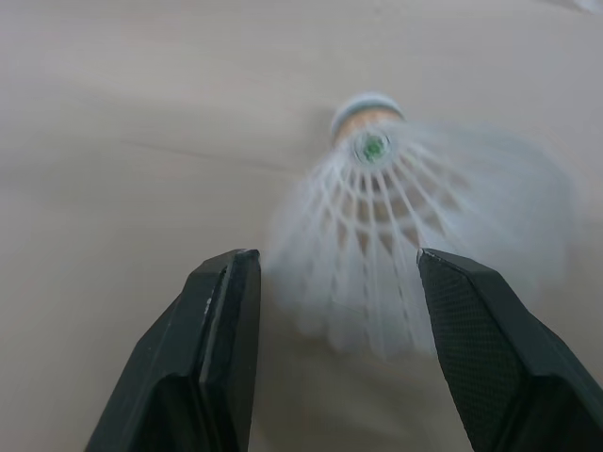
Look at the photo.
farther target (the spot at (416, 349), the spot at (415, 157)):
spot at (415, 157)
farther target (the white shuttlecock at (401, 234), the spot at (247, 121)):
spot at (247, 121)
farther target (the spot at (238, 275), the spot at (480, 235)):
spot at (480, 235)
